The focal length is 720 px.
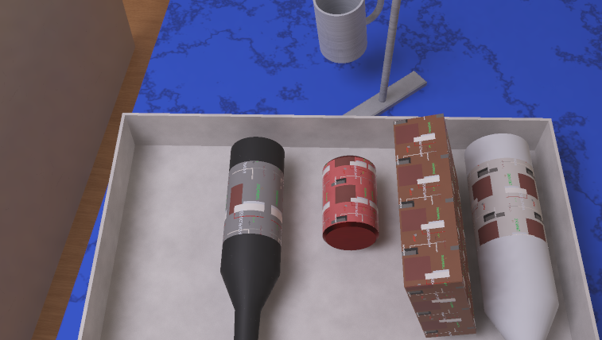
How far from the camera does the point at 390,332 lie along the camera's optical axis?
2.960 ft

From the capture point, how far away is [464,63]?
115.5cm

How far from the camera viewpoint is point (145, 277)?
945mm

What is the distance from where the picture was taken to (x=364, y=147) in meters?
1.058

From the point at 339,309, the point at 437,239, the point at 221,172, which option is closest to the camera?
the point at 437,239

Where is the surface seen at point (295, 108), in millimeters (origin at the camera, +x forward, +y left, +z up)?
(1106, 9, 95)

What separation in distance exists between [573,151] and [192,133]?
56.1 centimetres

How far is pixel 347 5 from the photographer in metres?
1.034

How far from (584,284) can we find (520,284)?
0.271ft

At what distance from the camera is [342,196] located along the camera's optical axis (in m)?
0.929

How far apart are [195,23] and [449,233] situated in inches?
24.60

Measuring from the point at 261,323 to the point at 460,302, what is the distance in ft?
0.845

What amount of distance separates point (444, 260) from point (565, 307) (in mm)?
247

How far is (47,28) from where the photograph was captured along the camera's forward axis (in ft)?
4.925

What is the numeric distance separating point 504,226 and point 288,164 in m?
0.322

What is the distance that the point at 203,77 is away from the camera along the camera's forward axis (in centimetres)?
114.1

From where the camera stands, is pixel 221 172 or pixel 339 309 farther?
pixel 221 172

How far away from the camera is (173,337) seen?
2.951 feet

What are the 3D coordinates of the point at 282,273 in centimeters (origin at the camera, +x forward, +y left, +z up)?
(94.8, 2.4, -13.7)

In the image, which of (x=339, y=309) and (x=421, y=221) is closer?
(x=421, y=221)

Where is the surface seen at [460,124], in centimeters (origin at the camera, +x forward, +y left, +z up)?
(100.7, -22.5, 6.4)

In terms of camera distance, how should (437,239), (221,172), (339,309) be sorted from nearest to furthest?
(437,239)
(339,309)
(221,172)
